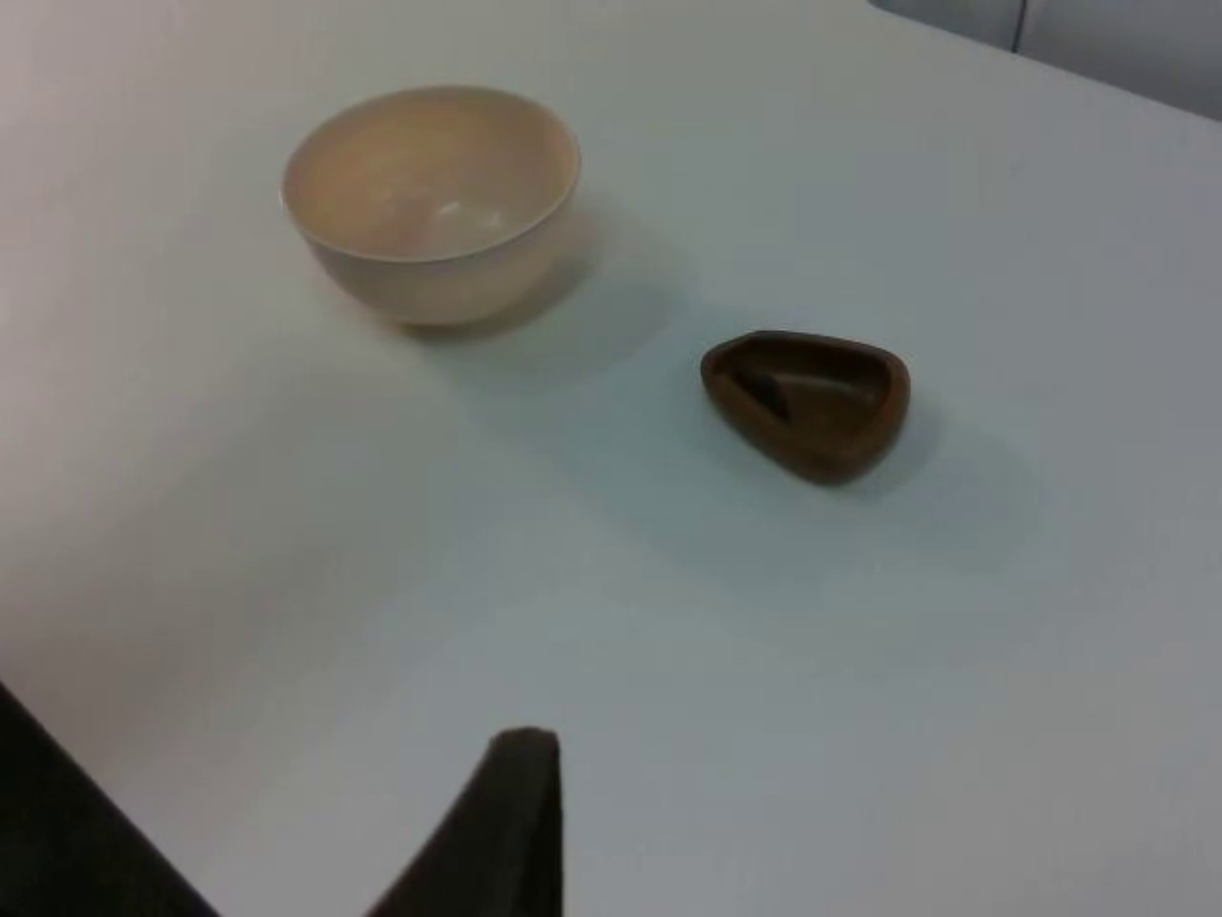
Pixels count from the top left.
* **greater camera distance (the cup, the bowl):** the bowl
* **the cup width, estimated:** 9 centimeters
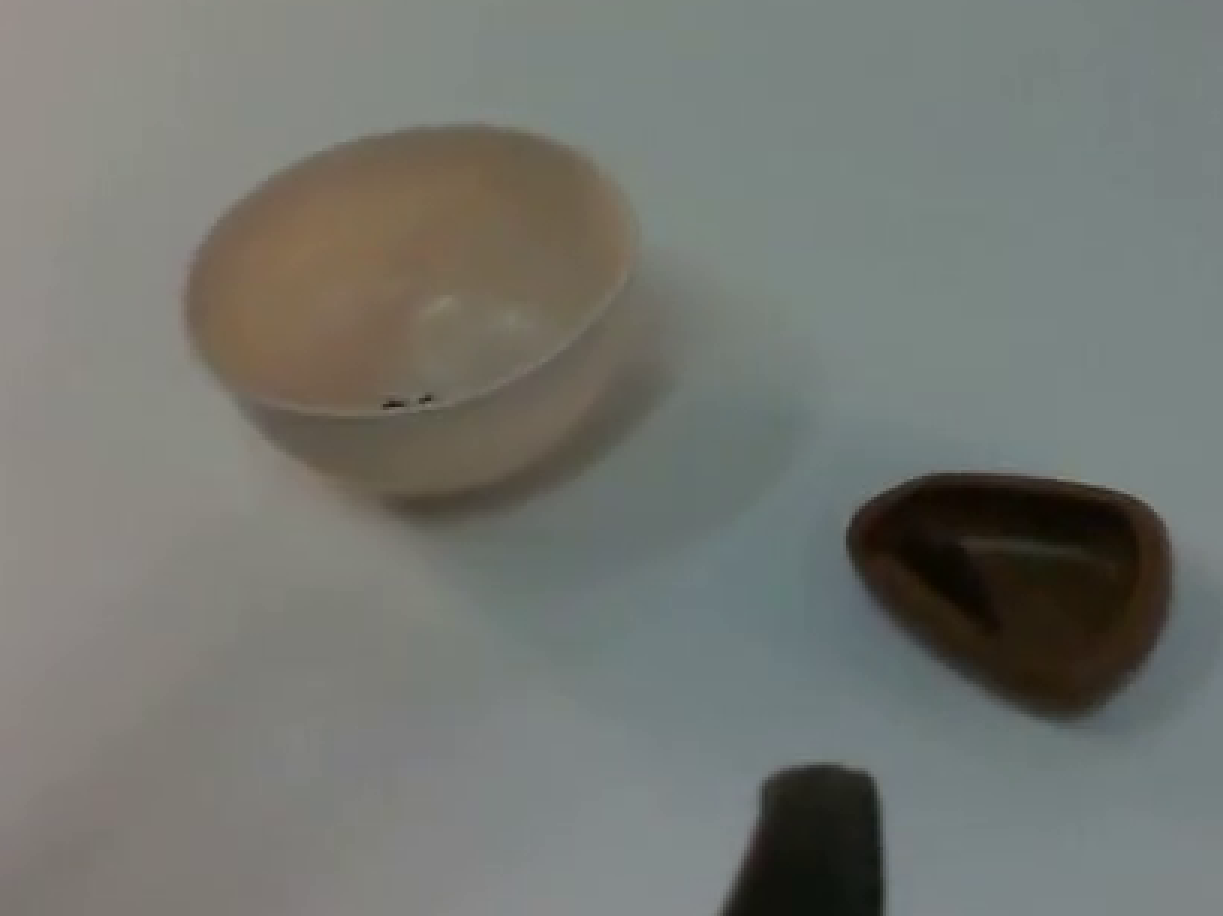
* **greater camera distance (the cup, the bowl):** the bowl
